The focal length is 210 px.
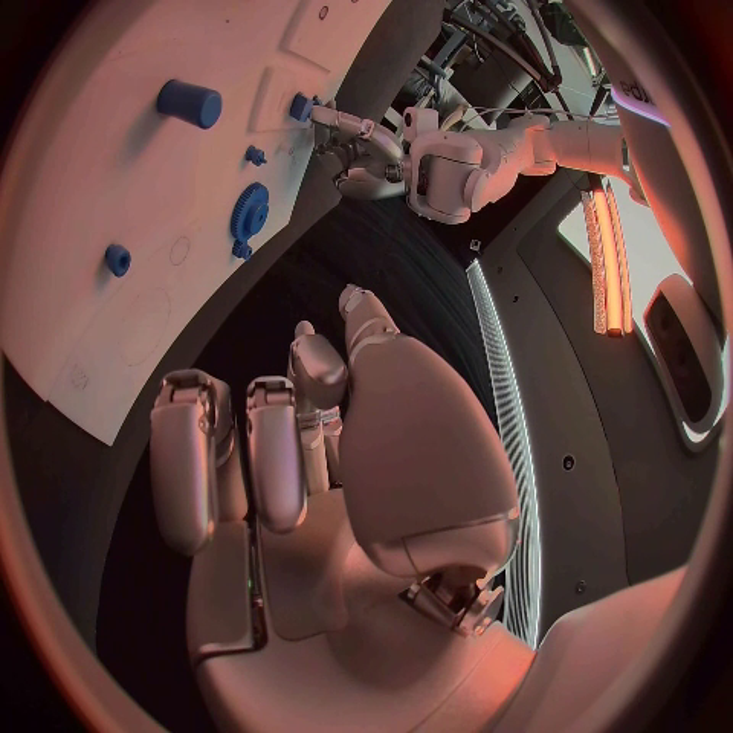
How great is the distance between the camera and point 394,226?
5.835 ft

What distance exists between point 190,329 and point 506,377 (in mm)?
1989

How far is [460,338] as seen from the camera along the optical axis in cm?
159.4

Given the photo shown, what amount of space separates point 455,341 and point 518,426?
0.73 metres

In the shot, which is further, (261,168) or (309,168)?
(309,168)

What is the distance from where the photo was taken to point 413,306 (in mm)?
1309

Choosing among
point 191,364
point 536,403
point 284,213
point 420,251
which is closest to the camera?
point 191,364

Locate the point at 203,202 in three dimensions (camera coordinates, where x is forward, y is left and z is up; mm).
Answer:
(126, 138, 115)

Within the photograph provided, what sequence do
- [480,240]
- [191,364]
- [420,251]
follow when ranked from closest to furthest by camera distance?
[191,364], [420,251], [480,240]

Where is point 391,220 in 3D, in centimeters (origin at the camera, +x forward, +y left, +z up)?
(181.4, -29.7, 114.4)

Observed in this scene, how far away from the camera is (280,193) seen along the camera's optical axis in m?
0.25

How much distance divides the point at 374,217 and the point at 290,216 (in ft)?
4.94

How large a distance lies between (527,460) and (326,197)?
1639 millimetres

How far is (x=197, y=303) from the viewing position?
19.4 cm

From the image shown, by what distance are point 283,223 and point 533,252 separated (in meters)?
2.58

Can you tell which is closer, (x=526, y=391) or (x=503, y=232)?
(x=526, y=391)

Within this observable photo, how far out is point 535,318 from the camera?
4.777 feet

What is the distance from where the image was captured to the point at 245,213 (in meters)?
0.18

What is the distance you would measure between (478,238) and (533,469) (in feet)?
8.01

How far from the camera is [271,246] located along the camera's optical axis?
351mm

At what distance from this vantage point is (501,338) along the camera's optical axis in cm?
172.7

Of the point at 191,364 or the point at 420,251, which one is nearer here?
the point at 191,364

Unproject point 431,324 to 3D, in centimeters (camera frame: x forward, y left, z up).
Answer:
(136.4, -48.5, 23.1)
